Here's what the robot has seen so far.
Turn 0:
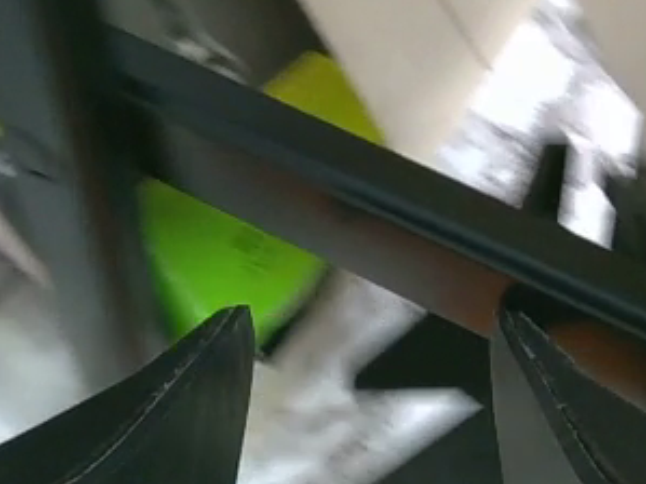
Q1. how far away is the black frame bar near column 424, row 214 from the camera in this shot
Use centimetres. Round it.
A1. 15 centimeters

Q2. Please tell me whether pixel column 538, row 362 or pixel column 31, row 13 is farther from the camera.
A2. pixel column 31, row 13

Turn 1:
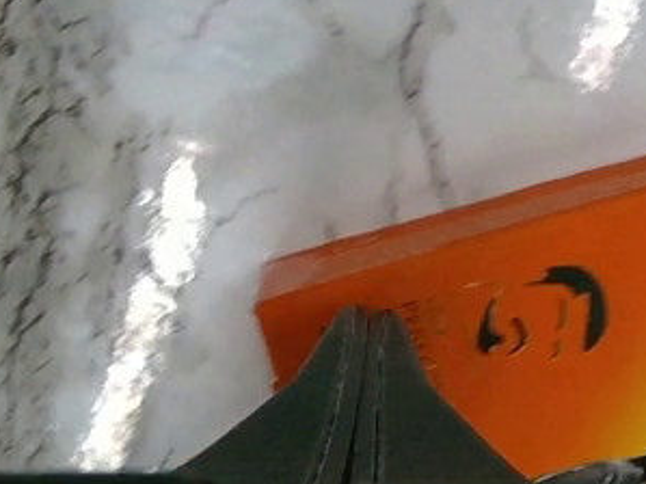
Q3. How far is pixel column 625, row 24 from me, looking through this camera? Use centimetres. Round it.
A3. 17 centimeters

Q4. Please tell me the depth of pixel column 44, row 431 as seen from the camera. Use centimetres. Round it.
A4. 18 centimeters

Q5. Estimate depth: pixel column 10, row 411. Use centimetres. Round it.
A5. 18 centimeters

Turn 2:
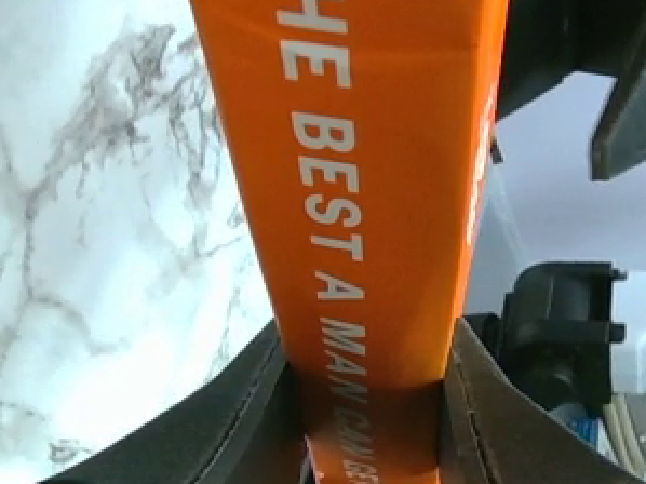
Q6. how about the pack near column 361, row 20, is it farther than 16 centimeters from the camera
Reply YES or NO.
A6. NO

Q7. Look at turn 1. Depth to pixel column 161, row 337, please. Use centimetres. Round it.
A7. 18 centimeters

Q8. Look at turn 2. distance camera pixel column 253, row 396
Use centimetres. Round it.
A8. 10 centimeters

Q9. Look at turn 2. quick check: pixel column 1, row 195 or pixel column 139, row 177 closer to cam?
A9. pixel column 1, row 195

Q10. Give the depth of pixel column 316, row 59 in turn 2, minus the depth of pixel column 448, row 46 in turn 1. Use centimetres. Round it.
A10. -9 centimeters

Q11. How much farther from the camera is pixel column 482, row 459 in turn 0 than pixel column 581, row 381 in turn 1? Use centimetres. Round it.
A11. 8 centimeters

